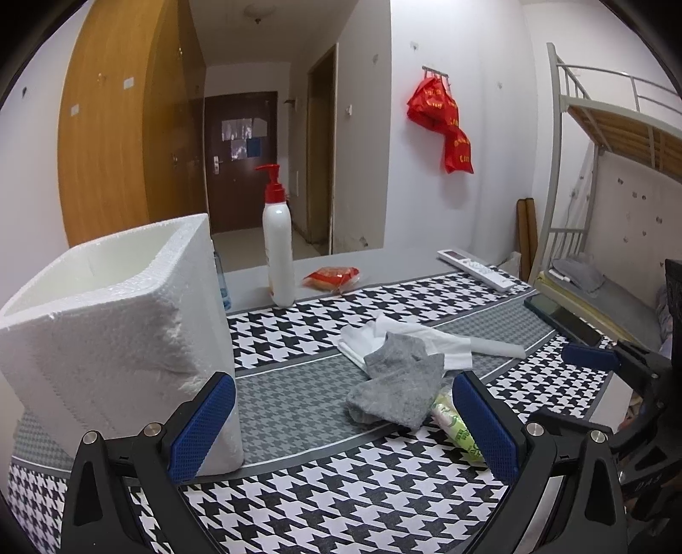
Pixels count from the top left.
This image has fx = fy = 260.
Question: The white cloth @ (447, 344): less than 60 centimetres from camera? Reply YES or NO.
Answer: YES

Question: Under 41 centimetres from the camera, the green tissue pack @ (456, 428)? Reply YES or NO.
Answer: YES

Question: Guess how far the point at (202, 101) is from the lens. Use a full sentence.
Answer: As far as I can tell, the point at (202, 101) is 236 centimetres from the camera.

Question: Now find how far the green tissue pack @ (456, 428) is from the white cloth @ (447, 344). Use a full sentence.
Answer: A straight line from the white cloth @ (447, 344) to the green tissue pack @ (456, 428) would be 12 centimetres long.

Question: Compare the grey sock @ (397, 388) with the point at (421, 257): which one is closer to the camera? Use a full sentence.
Answer: Looking at the grey sock @ (397, 388) and the point at (421, 257), what sits nearer the lens is the grey sock @ (397, 388).

Question: So how far away from us is the point at (241, 174) in this picture? Use a full sentence.
Answer: The distance from the camera to the point at (241, 174) is 317 centimetres.

Question: From this vantage point, how far off is the point at (229, 197)? Use a full sentence.
Answer: Relative to the camera, the point at (229, 197) sits at a depth of 326 centimetres.

Question: Depth estimate for the point at (299, 190), please. Use a full sentence.
Answer: From where the picture was taken, the point at (299, 190) is about 296 centimetres away.

